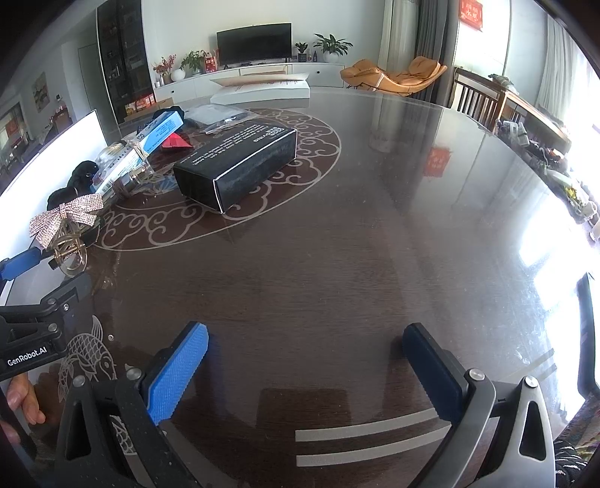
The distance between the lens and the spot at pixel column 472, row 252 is 13 centimetres.
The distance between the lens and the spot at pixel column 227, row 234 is 14 centimetres.
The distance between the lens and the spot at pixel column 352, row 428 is 8 centimetres.
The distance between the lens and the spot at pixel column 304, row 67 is 195 centimetres.
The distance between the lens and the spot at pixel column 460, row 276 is 12 centimetres.
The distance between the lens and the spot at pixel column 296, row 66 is 194 centimetres.
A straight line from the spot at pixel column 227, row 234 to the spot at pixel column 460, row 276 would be 15 centimetres long.
